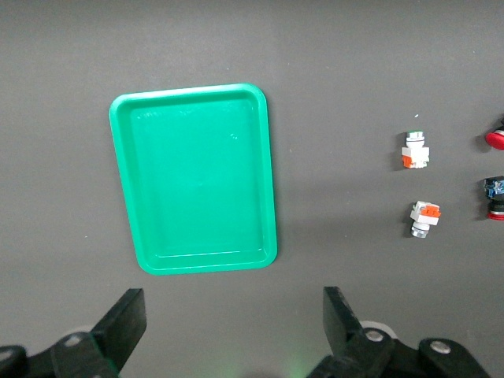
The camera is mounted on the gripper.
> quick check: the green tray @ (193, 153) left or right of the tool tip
left
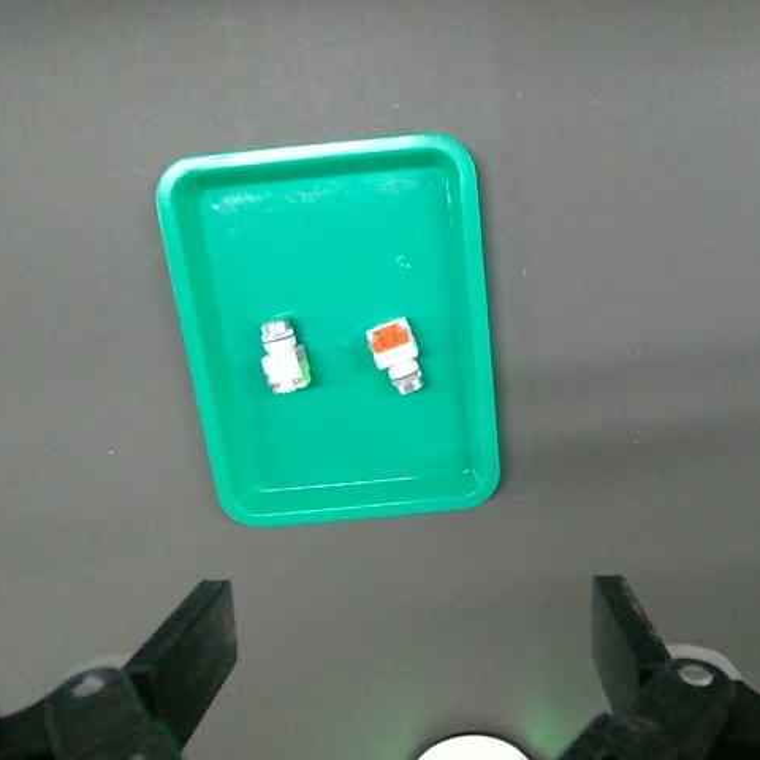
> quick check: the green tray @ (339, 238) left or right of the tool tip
left
